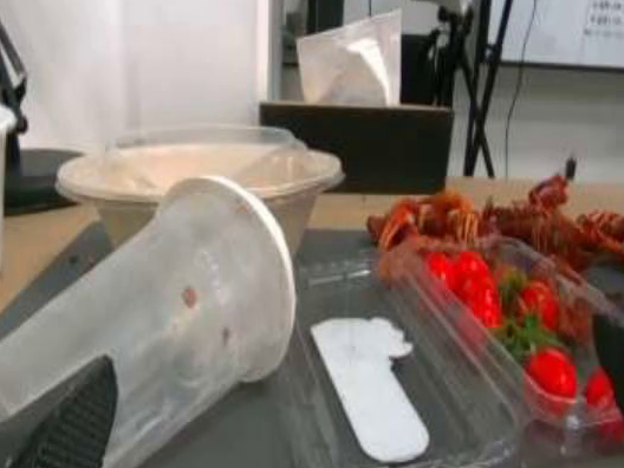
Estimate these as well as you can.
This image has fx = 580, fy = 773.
<question>If I'm looking through this camera, how far away is the spot at pixel (x=31, y=154)? Report lengths in meters. Return JSON.</question>
<answer>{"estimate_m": 0.682}</answer>
<question>Is it the spot at pixel (x=169, y=220) or the spot at pixel (x=72, y=0) that's farther from the camera? Return JSON.</question>
<answer>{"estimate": "spot at pixel (x=72, y=0)"}</answer>
<question>Which is the far one, the spot at pixel (x=318, y=466) or the spot at pixel (x=124, y=57)? Return JSON.</question>
<answer>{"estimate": "spot at pixel (x=124, y=57)"}</answer>
<question>Distance from camera to the spot at pixel (x=4, y=398): does it exceed 0.15 m? Return JSON.</question>
<answer>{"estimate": true}</answer>
<question>Under 0.1 m from the camera, the spot at pixel (x=182, y=405)? Return JSON.</question>
<answer>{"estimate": false}</answer>
<question>How far is the spot at pixel (x=169, y=220) away from the spot at pixel (x=72, y=0)? Report lengths in meters. Return JSON.</question>
<answer>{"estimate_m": 0.558}</answer>
